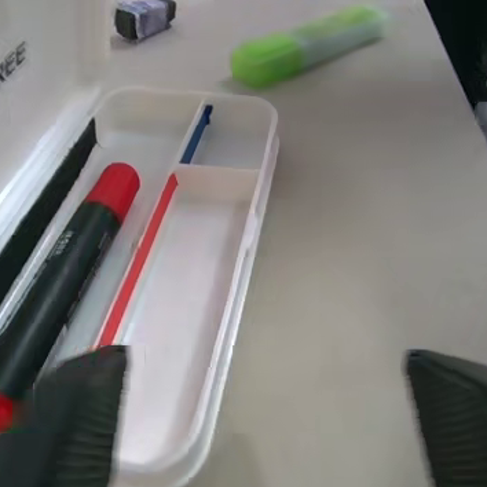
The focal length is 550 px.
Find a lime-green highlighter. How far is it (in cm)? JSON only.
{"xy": [279, 55], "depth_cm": 27.5}
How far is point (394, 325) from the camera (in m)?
0.181
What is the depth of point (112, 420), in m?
0.094
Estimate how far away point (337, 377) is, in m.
0.167
